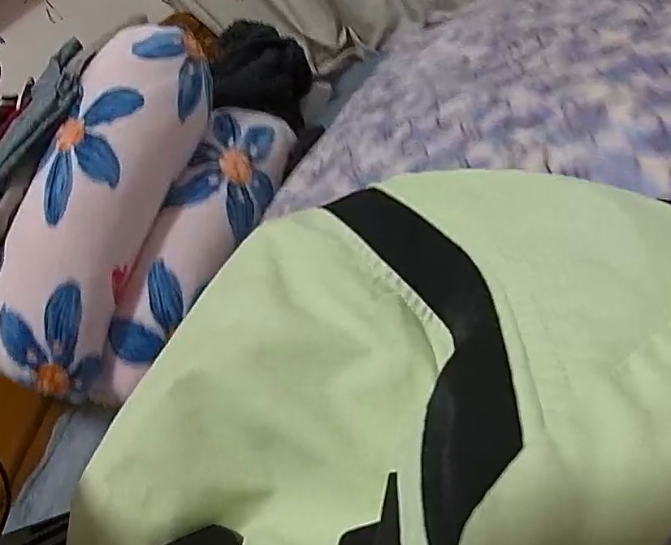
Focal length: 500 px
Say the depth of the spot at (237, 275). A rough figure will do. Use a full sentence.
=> The camera depth at the spot at (237, 275) is 10 inches.
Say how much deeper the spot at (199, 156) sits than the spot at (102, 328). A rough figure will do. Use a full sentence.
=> Along the viewing axis, the spot at (199, 156) lies beyond the spot at (102, 328) by 7 inches.
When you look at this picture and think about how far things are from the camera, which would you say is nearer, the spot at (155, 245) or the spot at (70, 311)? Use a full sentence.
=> Looking at the spot at (155, 245) and the spot at (70, 311), what sits nearer the lens is the spot at (70, 311).
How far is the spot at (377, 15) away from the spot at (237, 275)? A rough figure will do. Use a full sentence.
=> As the crow flies, the spot at (377, 15) to the spot at (237, 275) is 45 inches.
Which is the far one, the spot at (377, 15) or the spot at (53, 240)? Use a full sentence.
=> From the camera's viewpoint, the farther of the spot at (377, 15) and the spot at (53, 240) is the spot at (377, 15).
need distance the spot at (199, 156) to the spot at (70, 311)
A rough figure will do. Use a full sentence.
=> The vector from the spot at (199, 156) to the spot at (70, 311) has a length of 14 inches.
